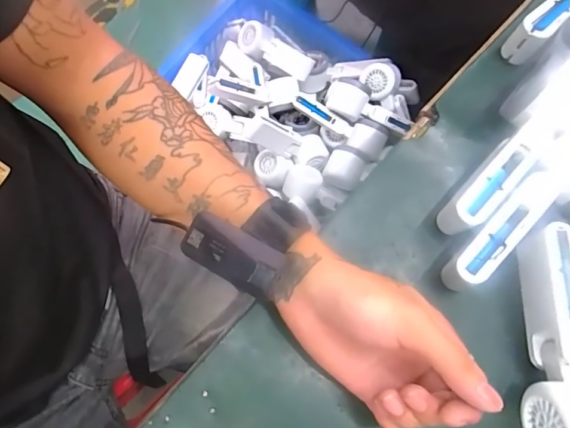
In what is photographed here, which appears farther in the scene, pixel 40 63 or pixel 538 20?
pixel 538 20

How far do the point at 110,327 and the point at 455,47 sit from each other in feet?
2.007

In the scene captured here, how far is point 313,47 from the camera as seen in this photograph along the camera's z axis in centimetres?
80.9

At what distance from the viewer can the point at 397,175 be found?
1.236ft

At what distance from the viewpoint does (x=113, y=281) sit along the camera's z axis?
1.421 ft

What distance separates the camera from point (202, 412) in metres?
0.297

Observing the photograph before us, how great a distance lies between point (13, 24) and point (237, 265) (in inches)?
7.40

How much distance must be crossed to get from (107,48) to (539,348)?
0.378m

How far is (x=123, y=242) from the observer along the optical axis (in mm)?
448

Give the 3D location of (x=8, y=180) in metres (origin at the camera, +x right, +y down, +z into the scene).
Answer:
(-0.169, -0.021, 0.244)

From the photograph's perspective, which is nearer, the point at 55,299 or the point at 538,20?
the point at 55,299

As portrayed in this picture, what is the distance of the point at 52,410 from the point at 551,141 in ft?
1.674

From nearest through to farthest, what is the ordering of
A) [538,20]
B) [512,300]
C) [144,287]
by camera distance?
1. [512,300]
2. [538,20]
3. [144,287]

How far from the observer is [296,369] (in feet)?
1.029

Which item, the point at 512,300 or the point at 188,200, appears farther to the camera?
the point at 512,300

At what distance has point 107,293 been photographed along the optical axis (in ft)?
1.412

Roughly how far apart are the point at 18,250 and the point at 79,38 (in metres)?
0.150

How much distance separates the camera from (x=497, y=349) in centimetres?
33.7

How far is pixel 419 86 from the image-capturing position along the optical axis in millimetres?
737

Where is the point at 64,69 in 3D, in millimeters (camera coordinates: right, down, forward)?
(-152, -99, 282)

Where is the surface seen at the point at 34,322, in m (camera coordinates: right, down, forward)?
(-0.210, 0.091, 0.329)

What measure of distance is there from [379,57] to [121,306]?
0.583 meters

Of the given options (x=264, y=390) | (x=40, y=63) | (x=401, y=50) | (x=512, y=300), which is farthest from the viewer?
(x=401, y=50)
